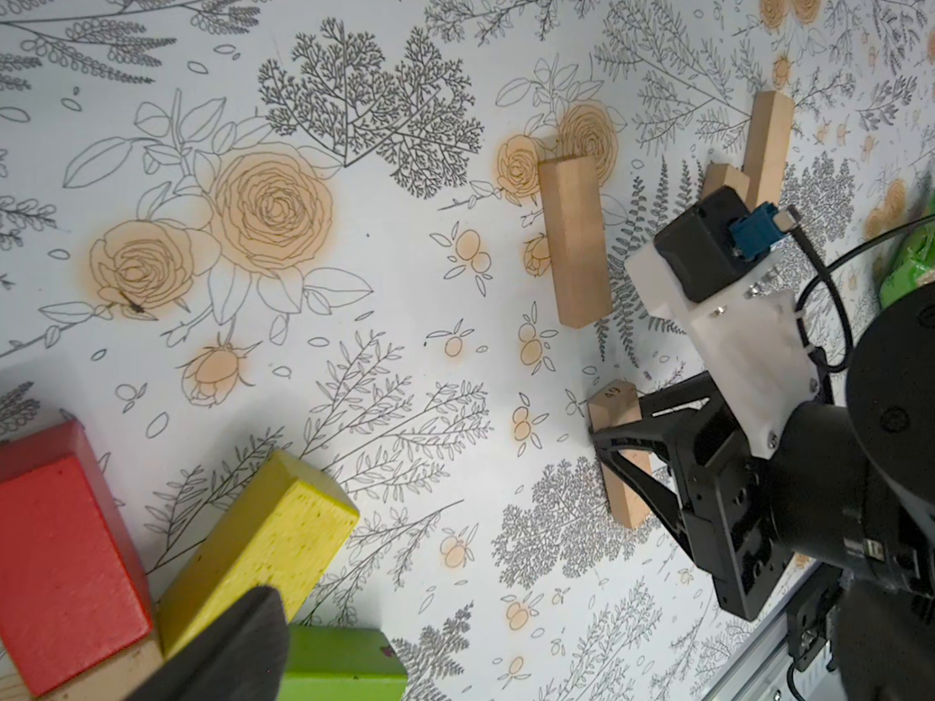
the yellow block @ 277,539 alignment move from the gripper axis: 89 mm to the left; 63 mm down
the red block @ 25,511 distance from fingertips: 144 mm
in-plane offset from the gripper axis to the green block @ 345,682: 75 mm to the left; 124 mm down
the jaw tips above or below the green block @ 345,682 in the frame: above
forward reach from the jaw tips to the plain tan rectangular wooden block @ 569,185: 188 mm
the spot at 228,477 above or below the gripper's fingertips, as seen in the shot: above
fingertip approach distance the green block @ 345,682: 61 mm
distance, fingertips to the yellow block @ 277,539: 129 mm
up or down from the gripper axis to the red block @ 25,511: down
